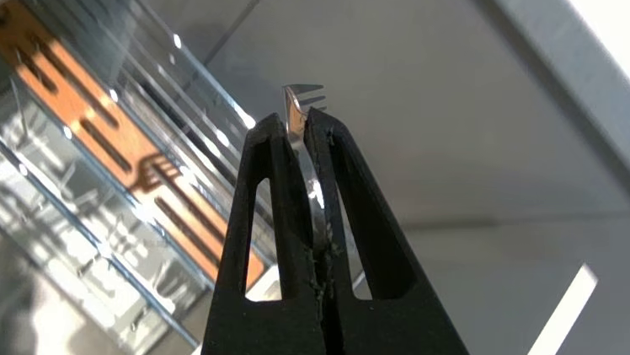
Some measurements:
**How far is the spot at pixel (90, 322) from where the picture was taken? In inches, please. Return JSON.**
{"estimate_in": 37.1}

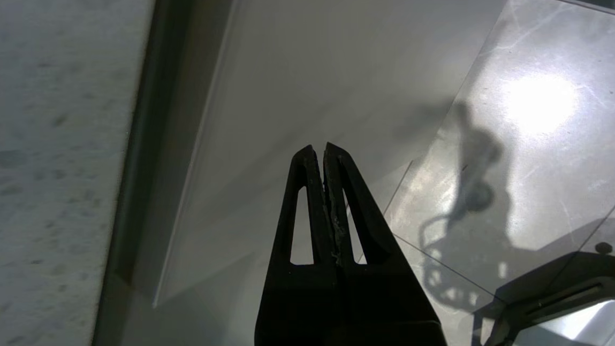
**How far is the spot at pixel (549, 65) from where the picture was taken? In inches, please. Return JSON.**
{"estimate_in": 27.2}

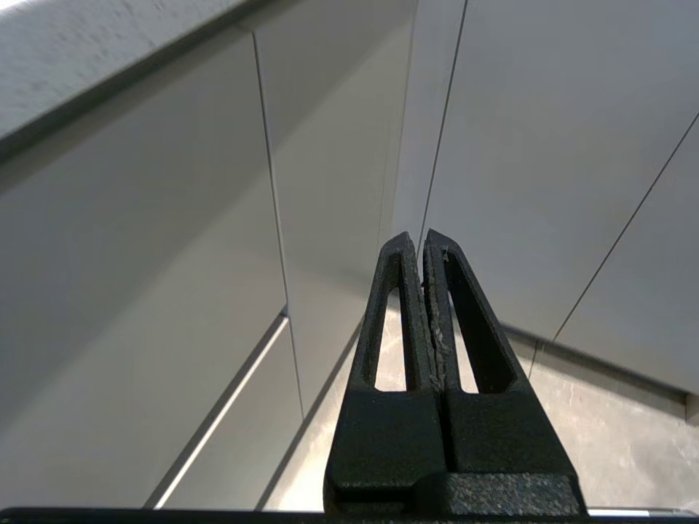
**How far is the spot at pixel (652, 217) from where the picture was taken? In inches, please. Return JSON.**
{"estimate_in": 26.6}

